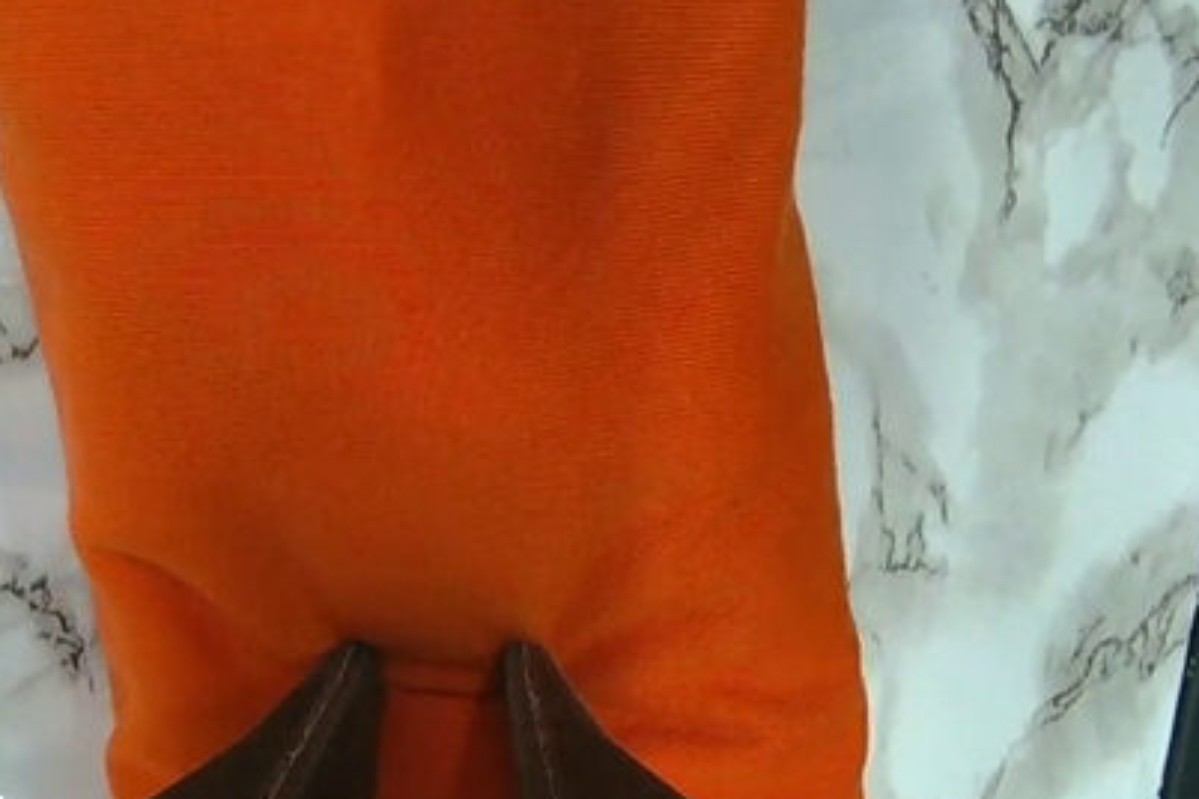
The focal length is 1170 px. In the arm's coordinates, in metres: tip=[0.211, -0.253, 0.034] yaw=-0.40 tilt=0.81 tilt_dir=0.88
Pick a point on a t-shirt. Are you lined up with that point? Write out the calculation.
T-shirt: pixel (413, 242)
Going straight down, the gripper lands at: (429, 671)
Offset right in the image ≈ -0.008 m
Offset up in the image ≈ 0.050 m
Image right, in the arm's axes = (cos(yaw), sin(yaw)) = (cos(-0.40), sin(-0.40)) = (0.921, -0.389)
Image up, in the arm's axes = (-sin(yaw), cos(yaw)) = (0.389, 0.921)
Move = offset right × image right + offset up × image up = -0.008 × (0.921, -0.389) + 0.050 × (0.389, 0.921) = (0.012, 0.049) m
Goal = tip + move = (0.211, -0.253) + (0.012, 0.049) = (0.223, -0.204) m
Length of the move = √(0.012² + 0.049²) = 0.050 m
Lined up (within 0.02 m)? 0.050 ≥ 0.02, so no
